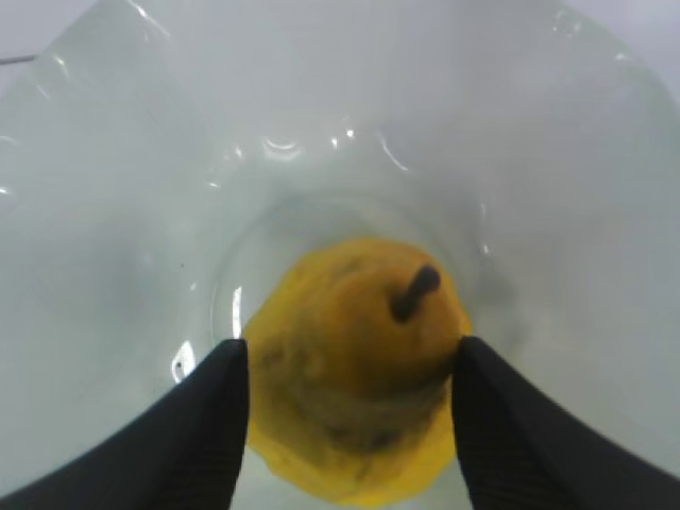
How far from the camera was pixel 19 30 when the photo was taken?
0.20 m

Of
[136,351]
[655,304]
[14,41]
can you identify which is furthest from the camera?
[14,41]

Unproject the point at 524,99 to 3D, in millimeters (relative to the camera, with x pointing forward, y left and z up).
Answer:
(167, -58, 44)

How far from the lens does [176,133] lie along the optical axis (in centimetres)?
17.2

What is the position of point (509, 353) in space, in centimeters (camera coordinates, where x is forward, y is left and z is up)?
(18.8, -6.0, -4.2)

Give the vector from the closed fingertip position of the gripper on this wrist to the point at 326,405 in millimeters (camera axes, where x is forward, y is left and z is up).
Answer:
(-8, 5, -4)

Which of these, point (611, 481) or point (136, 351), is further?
point (136, 351)

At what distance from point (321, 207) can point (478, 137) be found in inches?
2.40

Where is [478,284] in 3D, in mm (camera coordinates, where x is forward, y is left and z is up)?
(192, -50, -17)

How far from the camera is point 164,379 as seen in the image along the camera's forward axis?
0.593ft

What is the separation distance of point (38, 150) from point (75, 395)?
0.233 feet

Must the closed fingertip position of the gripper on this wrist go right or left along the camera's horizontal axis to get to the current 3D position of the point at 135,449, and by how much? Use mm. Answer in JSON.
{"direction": "left", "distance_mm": 32}

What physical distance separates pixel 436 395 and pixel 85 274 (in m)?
0.11

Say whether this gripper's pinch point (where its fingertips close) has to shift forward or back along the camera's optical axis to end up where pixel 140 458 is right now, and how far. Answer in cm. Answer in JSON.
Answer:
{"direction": "back", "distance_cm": 4.8}

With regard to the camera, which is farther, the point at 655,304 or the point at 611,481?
the point at 655,304

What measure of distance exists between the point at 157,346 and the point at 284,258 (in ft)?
0.17

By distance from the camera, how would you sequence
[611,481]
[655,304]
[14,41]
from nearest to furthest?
[611,481]
[655,304]
[14,41]

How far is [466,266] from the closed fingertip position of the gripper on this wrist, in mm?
87

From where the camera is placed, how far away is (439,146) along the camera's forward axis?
18.8 centimetres

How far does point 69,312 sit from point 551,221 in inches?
6.20

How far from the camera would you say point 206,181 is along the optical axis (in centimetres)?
18.7

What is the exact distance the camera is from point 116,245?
0.17m

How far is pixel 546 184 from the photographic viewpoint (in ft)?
0.58

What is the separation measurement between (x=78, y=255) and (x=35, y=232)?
1.5 centimetres

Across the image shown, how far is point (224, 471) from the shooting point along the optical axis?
3.96 inches

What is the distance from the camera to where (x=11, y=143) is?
14.1 cm
